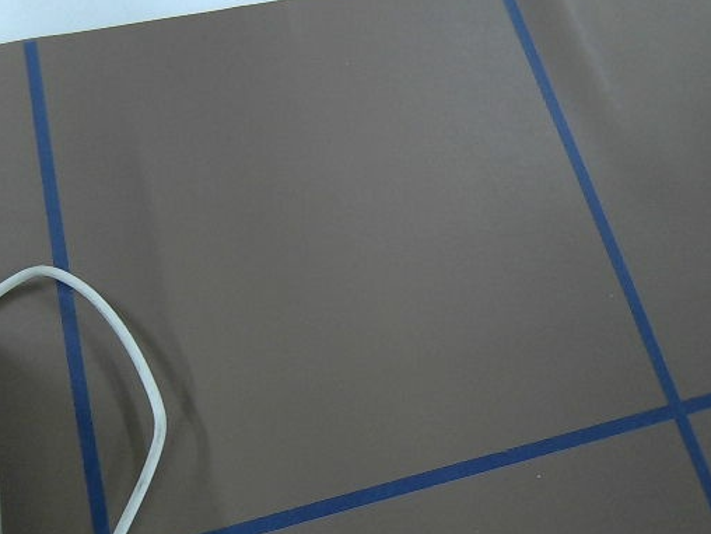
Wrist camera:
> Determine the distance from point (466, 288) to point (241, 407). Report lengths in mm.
184 mm
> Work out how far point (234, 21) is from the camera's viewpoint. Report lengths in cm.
53.6 cm
